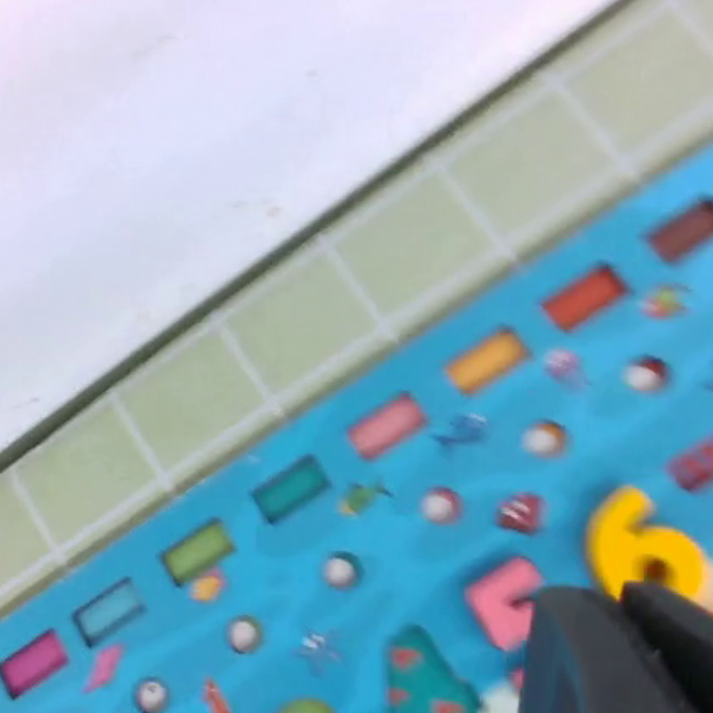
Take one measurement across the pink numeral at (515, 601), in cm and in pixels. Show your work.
Actual size ≈ 2.0 cm
Edges: (482, 623), (536, 589)
Apparent size = √((536 − 482)² + (623 − 589)²) = 64 px
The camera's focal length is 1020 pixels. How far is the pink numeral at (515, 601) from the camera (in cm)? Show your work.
Depth = focal length × actual size ÷ apparent size = 1020 × 2.0 ÷ 64 = 31.9 cm
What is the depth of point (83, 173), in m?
0.347
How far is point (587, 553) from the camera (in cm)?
32.8
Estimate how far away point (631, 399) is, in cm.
33.7
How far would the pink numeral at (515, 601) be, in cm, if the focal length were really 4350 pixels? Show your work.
Depth = focal length × actual size ÷ apparent size = 4350 × 2.0 ÷ 64 = 135.9 cm
